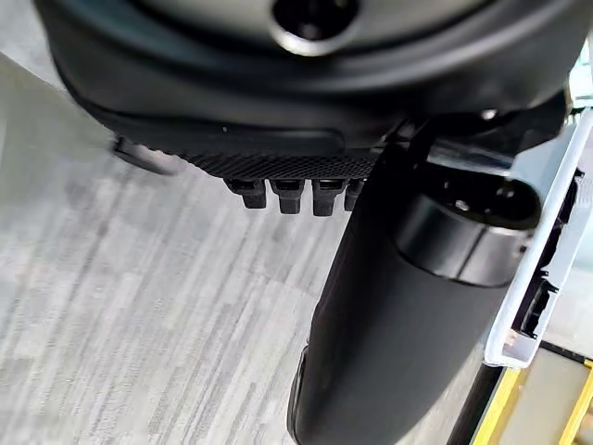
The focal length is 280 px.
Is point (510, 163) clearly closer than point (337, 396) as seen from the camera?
Yes

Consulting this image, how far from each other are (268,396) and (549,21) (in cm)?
111.5

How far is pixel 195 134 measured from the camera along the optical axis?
0.06 m

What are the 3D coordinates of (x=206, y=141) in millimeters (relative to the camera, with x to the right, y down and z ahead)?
(-23, -21, 62)

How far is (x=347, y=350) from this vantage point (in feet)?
0.27

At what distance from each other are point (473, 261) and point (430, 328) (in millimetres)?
20

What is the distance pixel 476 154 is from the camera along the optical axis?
0.201 ft

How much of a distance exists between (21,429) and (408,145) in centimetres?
87.4

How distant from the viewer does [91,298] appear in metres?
0.56

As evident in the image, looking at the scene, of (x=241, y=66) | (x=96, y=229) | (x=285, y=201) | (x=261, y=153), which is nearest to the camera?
(x=241, y=66)

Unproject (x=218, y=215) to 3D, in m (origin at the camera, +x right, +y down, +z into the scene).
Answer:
(-0.218, -0.045, 0.667)

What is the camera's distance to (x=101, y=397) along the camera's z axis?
624 millimetres

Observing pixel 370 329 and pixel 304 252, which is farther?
pixel 304 252

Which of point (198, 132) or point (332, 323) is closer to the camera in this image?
point (198, 132)

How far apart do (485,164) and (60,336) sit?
0.75 m

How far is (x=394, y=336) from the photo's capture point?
0.238 ft

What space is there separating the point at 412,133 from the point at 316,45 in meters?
0.03

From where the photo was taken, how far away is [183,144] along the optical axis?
0.210 ft

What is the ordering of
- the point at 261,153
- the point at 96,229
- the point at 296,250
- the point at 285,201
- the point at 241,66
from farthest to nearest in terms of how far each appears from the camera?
the point at 296,250 > the point at 96,229 > the point at 285,201 > the point at 261,153 > the point at 241,66

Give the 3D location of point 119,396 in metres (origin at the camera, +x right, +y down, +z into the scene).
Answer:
(-0.440, 0.375, 0.649)

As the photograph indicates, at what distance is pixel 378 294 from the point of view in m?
0.07

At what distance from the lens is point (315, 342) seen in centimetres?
9.4

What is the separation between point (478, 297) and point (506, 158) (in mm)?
31
